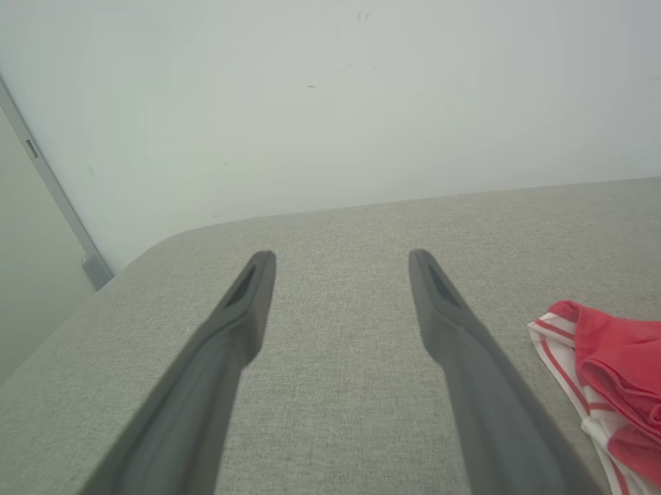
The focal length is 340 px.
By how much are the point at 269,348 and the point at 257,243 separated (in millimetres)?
203

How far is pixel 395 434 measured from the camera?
0.672 feet

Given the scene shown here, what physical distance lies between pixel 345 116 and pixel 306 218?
0.24 m

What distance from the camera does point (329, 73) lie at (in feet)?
1.93

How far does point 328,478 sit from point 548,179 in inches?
26.08

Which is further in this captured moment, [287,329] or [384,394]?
[287,329]

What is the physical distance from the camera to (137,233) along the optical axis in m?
0.86

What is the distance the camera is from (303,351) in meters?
0.27

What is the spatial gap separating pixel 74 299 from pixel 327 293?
31.61 inches

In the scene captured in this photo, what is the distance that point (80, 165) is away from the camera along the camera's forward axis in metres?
0.77

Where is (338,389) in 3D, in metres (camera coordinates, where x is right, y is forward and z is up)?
(0.006, 0.237, -0.099)

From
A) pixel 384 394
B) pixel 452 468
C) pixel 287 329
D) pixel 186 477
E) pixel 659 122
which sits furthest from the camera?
pixel 659 122

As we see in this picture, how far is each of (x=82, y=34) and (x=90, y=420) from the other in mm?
684

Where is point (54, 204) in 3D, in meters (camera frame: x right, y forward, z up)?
(-0.630, 0.795, 0.099)

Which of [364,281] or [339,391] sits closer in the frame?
[339,391]

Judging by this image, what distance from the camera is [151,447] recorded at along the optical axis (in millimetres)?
60

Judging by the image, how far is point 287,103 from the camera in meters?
0.63

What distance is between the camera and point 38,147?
29.66 inches

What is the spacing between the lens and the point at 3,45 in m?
0.64

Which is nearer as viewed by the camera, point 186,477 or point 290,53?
point 186,477

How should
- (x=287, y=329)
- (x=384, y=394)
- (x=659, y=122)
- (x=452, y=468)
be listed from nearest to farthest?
(x=452, y=468)
(x=384, y=394)
(x=287, y=329)
(x=659, y=122)

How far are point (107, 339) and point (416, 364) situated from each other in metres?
0.30

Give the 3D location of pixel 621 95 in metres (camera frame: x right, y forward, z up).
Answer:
(0.508, 0.526, 0.267)
